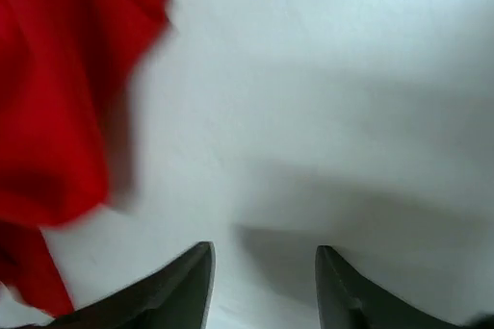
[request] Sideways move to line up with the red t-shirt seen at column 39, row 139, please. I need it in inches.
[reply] It's 4.4 in left.
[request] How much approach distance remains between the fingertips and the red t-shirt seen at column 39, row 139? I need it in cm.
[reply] About 5.9 cm, forward only.
